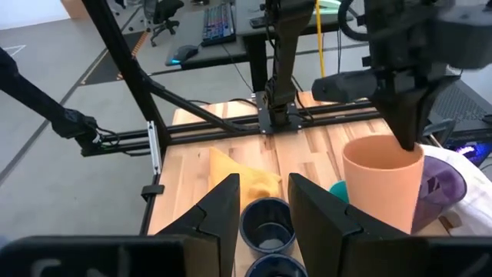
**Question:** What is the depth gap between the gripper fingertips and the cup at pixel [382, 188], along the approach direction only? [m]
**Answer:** 0.126 m.

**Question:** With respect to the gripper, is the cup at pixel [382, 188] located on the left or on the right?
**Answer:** Right.

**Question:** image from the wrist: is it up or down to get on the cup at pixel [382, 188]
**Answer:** Down.

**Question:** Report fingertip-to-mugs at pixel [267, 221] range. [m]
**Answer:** 0.424 m.

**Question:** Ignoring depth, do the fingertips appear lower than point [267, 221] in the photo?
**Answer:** No.

